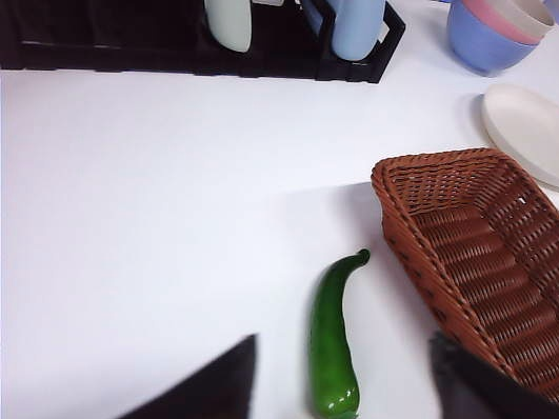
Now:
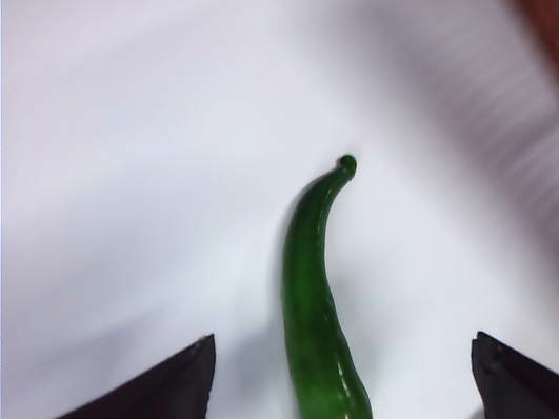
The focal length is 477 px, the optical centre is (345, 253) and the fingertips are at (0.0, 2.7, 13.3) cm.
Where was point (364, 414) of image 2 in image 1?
[355, 391]
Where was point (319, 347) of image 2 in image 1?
[334, 343]
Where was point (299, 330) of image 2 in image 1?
[321, 332]
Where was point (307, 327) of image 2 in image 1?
[328, 331]
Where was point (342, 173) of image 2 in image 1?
[360, 257]
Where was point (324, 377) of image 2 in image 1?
[336, 360]
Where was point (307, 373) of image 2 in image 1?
[324, 358]
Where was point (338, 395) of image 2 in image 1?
[343, 371]
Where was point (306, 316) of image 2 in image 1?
[328, 324]
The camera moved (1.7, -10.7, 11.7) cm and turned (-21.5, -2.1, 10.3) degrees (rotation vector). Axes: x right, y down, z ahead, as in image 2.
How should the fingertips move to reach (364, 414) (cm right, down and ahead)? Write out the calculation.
Match in image 1: (355, 391)
Lens distortion: small
Without the rotation = (355, 391) rotated by (21.5, 2.1, -10.3) degrees = (380, 204)
Parallax in y = 204 − 414 = -210 px
Pixels from centre = 204 − 253 = -49 px
Depth = (focal length × move down − pixels from centre × move ahead) ÷ parallax = (477 × (-10.7) − (-49) × 11.7) ÷ (-210) = (-5103.9 − (-573.3)) ÷ (-210) = -4530.6 ÷ (-210) = 21.6 cm
Right of the camera = (x − centre x) × depth ÷ focal length = (364 − 345) × 21.6 ÷ 477 = 0.9 cm
Down from the camera = (y − centre y) × depth ÷ focal length = (414 − 253) × 21.6 ÷ 477 = 7.3 cm
Offset = (right, down, depth) − fingertips = (0.9, 7.3, 21.6) − (0.0, 2.7, 13.3) = (0.9, 4.6, 8.3) cm
Between the fingers? no
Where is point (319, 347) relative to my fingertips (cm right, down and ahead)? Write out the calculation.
Match in image 1: (334, 343)
Lens distortion: small
Without the rotation = (334, 343) rotated by (21.5, 2.1, -10.3) degrees = (352, 162)
Parallax in y = 162 − 347 = -185 px
Pixels from centre = 162 − 253 = -91 px
Depth = (focal length × move down − pixels from centre × move ahead) ÷ parallax = (477 × (-10.7) − (-91) × 11.7) ÷ (-185) = (-5103.9 − (-1064.7)) ÷ (-185) = -4039.2 ÷ (-185) = 21.8 cm
Right of the camera = (x − centre x) × depth ÷ focal length = (319 − 345) × 21.8 ÷ 477 = -1.2 cm
Down from the camera = (y − centre y) × depth ÷ focal length = (347 − 253) × 21.8 ÷ 477 = 4.3 cm
Offset = (right, down, depth) − fingertips = (-1.2, 4.3, 21.8) − (0.0, 2.7, 13.3) = (-1.2, 1.6, 8.5) cm
Between the fingers? no
